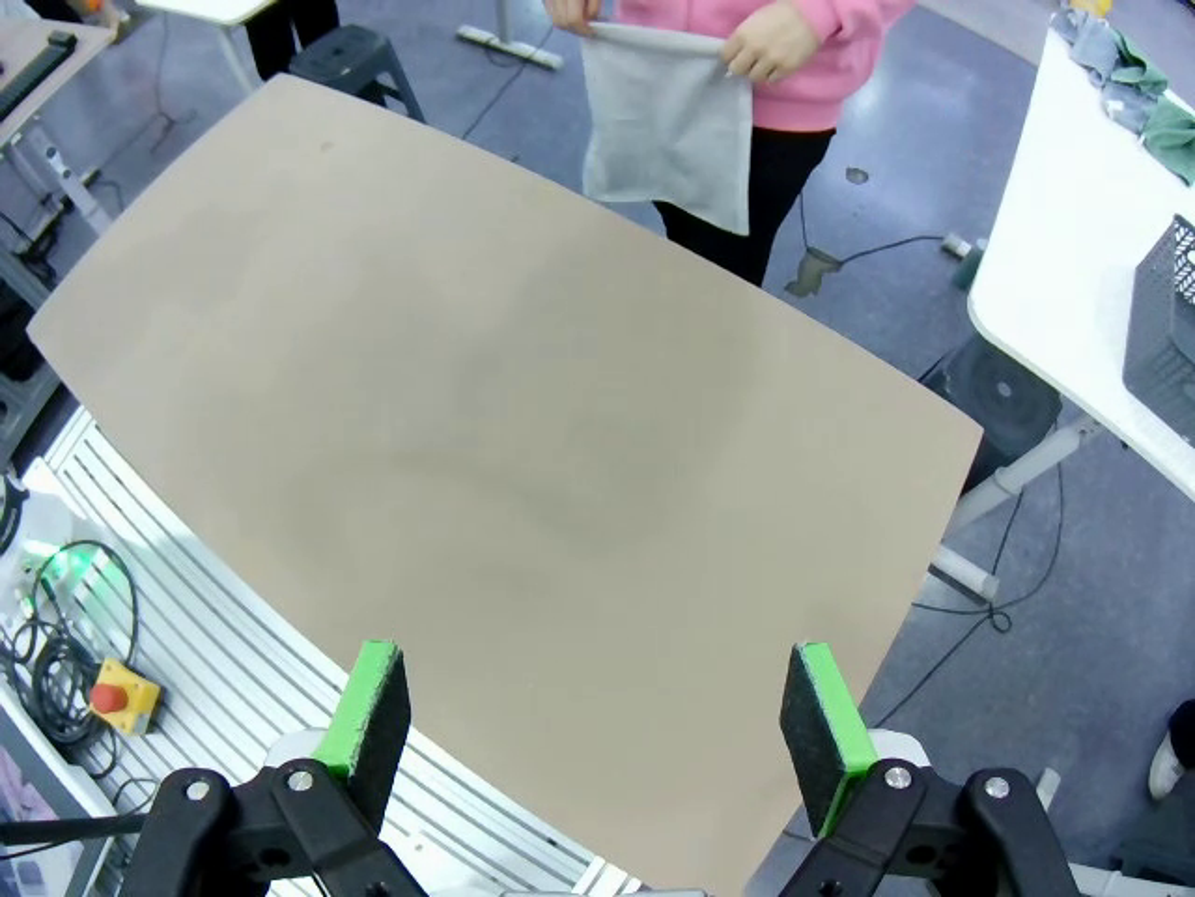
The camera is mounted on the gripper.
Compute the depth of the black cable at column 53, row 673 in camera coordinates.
0.70 m

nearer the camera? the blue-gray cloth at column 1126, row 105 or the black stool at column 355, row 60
the blue-gray cloth

